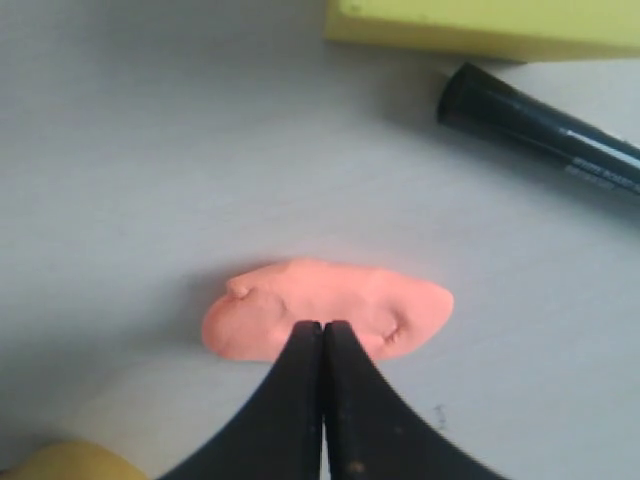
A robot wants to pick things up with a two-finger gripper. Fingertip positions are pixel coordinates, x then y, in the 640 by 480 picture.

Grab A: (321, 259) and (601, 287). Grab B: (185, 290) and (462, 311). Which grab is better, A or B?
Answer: B

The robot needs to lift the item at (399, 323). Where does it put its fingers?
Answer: [[325, 351], [326, 220]]

